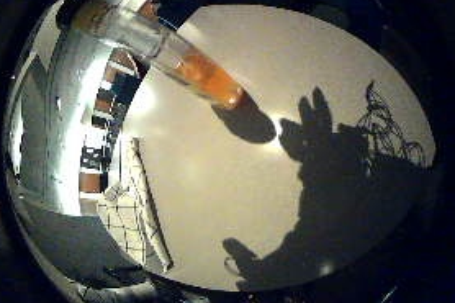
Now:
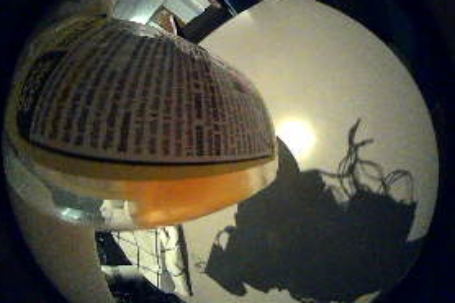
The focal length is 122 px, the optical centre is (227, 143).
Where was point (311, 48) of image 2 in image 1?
[200, 42]
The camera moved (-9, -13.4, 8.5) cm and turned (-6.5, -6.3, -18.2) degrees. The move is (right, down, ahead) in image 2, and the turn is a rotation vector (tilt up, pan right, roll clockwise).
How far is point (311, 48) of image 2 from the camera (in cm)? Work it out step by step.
Match in image 1: (200, 42)
Lens distortion: too large to triangulate
Depth by eye ≈ 13.6 cm
